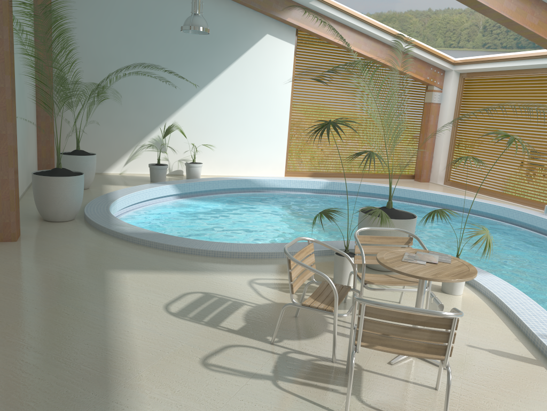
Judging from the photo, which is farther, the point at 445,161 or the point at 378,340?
the point at 445,161

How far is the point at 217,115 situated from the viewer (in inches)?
445

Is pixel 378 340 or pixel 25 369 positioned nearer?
pixel 378 340

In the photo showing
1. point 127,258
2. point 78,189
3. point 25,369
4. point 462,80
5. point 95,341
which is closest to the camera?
point 25,369

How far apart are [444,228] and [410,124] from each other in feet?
32.8

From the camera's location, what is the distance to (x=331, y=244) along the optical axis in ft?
20.0

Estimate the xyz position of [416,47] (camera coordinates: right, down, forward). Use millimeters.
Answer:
(3613, -3991, 11979)

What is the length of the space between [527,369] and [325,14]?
31.9 ft

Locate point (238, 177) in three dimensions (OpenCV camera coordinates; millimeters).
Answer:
(-824, -661, 11161)

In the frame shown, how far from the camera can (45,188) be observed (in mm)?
6213

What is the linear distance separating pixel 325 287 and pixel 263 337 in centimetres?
62

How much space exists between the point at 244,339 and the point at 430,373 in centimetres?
135

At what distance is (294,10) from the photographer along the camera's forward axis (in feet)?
36.3

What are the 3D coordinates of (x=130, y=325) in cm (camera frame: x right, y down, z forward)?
(-111, 93, 369)

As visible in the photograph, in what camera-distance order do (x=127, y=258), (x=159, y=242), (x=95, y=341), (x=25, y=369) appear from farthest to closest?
(x=159, y=242) → (x=127, y=258) → (x=95, y=341) → (x=25, y=369)

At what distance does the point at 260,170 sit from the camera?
1197 centimetres

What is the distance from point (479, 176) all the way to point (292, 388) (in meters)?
10.8

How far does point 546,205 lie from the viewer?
9.21 metres

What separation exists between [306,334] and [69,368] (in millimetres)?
1725

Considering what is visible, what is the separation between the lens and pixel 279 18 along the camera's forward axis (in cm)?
1110

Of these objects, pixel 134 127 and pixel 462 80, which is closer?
pixel 134 127

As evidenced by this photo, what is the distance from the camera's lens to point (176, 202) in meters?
9.50

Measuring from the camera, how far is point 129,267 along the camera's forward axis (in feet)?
16.2
